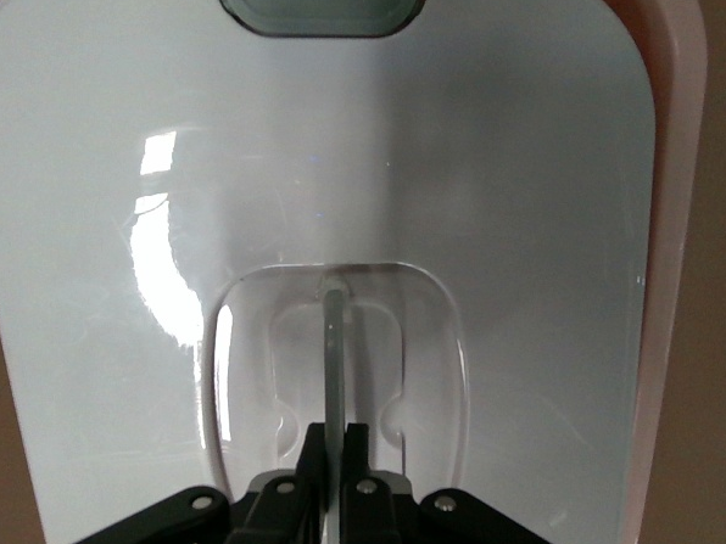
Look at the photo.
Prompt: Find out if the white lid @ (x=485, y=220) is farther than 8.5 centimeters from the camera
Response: yep

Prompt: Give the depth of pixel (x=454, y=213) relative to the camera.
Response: 19.5 centimeters

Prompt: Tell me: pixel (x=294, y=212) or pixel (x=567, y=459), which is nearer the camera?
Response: pixel (x=294, y=212)

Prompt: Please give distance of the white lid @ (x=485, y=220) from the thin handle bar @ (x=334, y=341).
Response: 8.1 centimeters

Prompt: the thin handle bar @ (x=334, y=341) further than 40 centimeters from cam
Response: nope

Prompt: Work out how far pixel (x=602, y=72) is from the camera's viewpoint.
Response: 18.6 centimeters

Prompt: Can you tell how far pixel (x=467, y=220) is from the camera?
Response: 19.6 centimeters

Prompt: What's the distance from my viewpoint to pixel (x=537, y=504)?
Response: 22.8 centimeters

